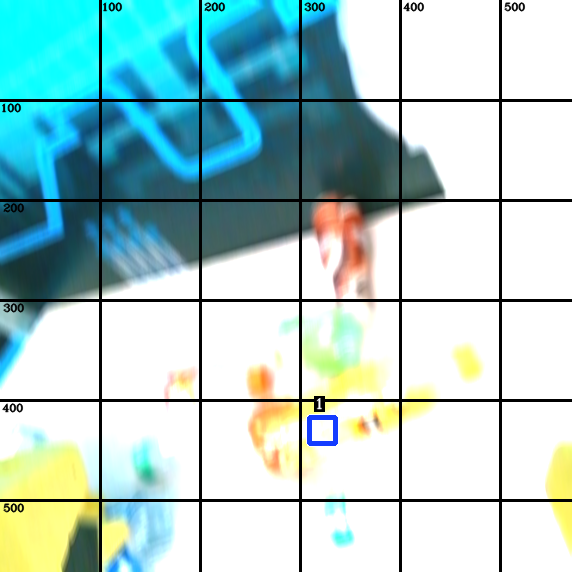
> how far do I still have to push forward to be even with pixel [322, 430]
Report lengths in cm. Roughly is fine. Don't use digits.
Twenty-three centimetres.
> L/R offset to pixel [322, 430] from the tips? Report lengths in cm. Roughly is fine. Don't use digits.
One centimetre to the right.
